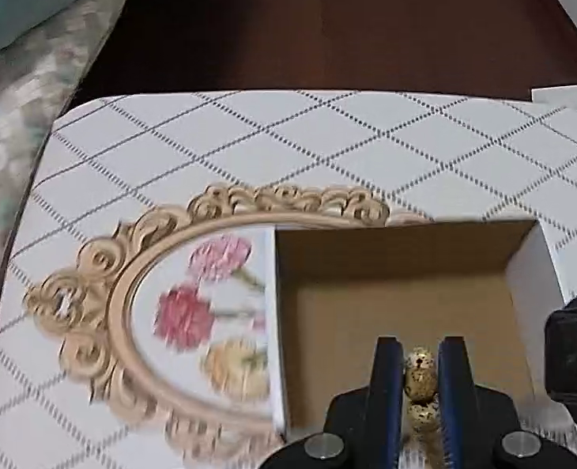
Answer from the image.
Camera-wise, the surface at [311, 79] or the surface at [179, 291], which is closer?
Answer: the surface at [179, 291]
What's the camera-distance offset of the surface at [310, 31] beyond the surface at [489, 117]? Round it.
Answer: ~0.78 m
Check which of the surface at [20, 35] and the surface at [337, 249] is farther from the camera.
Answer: the surface at [20, 35]
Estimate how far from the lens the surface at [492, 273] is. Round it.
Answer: ~0.34 m
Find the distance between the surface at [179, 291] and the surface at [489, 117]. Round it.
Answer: ~0.32 m
